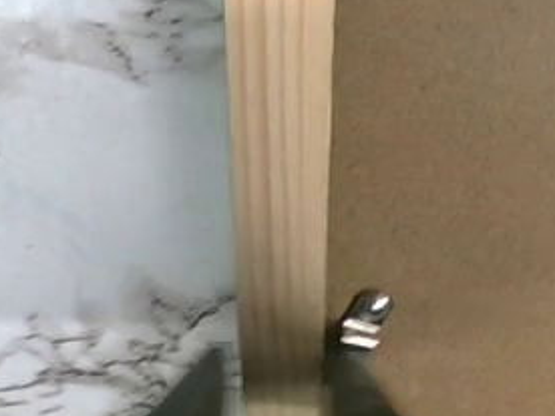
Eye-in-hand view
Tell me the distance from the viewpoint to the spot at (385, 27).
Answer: 0.124 m.
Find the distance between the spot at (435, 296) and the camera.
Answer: 0.152 m.
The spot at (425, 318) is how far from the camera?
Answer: 0.155 m.
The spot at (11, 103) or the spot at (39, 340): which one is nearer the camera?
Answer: The spot at (11, 103).
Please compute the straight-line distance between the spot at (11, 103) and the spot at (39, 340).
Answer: 0.052 m.
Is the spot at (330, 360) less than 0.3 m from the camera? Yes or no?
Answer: Yes.
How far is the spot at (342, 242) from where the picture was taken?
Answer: 0.143 m.
